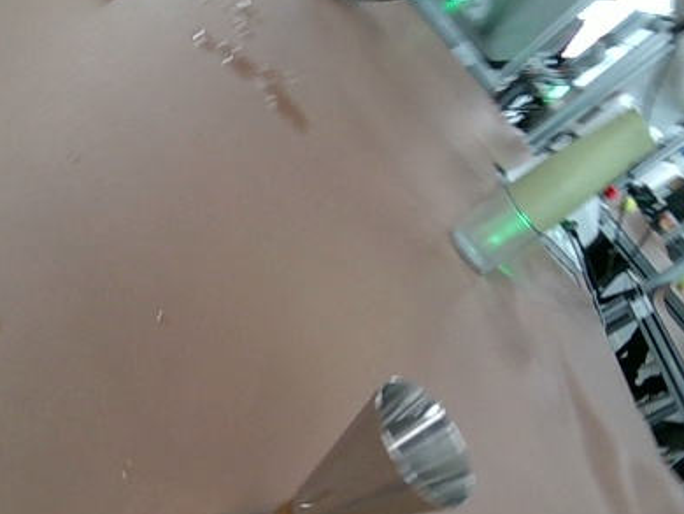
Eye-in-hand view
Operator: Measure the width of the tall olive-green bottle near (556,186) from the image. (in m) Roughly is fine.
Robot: About 0.06 m, judging by the image.
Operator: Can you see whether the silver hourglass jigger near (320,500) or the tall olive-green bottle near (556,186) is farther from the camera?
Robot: The tall olive-green bottle lies farther out.
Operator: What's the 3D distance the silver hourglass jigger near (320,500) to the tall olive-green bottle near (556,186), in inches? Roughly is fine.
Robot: About 24 in, straight-line.
